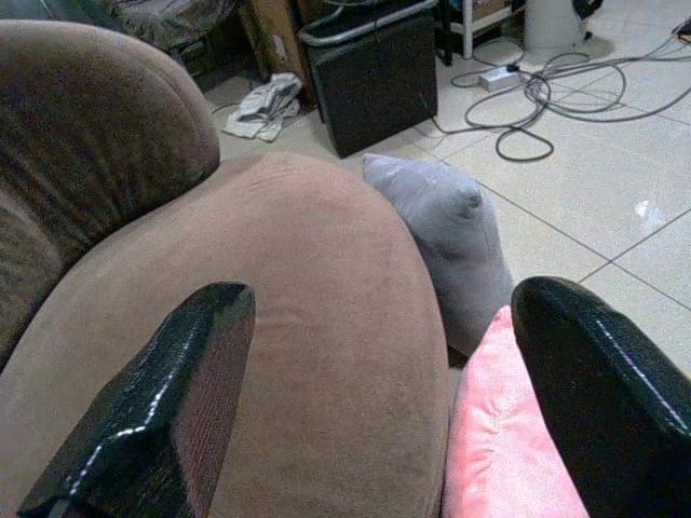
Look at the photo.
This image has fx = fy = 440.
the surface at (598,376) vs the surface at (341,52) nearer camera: the surface at (598,376)
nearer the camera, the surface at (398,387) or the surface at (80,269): the surface at (398,387)
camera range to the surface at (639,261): 88.9 cm
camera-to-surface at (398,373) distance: 40.3 cm
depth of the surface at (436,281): 65.3 cm
